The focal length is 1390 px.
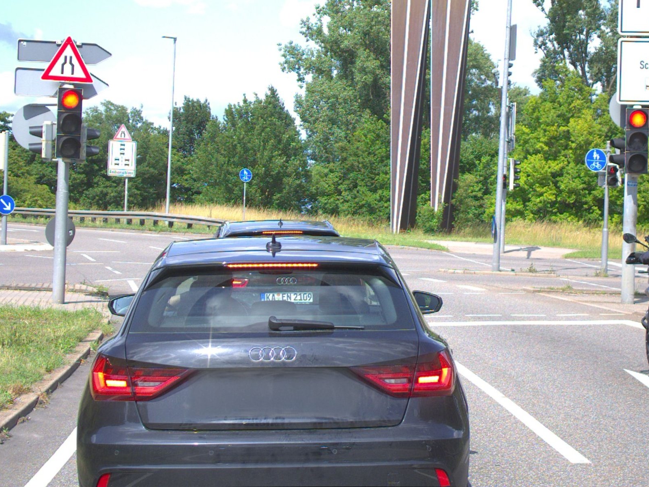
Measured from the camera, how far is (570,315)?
808 inches

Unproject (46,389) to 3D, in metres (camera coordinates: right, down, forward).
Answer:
(-2.30, 1.20, 11.52)

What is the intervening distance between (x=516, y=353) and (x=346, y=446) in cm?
960

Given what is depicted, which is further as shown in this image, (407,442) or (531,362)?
(531,362)

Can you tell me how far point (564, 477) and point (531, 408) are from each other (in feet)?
9.18

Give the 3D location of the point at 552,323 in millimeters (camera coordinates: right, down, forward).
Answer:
(3104, 1082, 18927)

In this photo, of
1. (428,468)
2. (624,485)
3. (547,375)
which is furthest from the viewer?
(547,375)

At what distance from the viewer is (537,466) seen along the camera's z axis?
334 inches

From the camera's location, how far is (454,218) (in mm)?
62891

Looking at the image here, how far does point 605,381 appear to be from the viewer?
1280cm

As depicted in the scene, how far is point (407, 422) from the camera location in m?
5.78

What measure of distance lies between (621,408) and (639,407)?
0.54 ft

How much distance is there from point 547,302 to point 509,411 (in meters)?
13.0

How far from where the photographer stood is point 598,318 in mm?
19753

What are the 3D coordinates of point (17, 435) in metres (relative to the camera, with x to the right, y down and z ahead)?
(-2.10, 1.30, 9.53)

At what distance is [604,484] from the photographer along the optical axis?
7949 mm

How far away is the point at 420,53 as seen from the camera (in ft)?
212

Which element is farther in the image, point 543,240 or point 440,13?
point 440,13

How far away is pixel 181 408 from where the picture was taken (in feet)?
18.7

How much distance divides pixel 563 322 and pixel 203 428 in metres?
13.8

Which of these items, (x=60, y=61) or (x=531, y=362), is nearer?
(x=531, y=362)

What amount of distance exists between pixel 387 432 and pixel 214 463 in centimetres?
72

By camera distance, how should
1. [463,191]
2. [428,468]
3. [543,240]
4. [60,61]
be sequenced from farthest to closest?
1. [463,191]
2. [543,240]
3. [60,61]
4. [428,468]
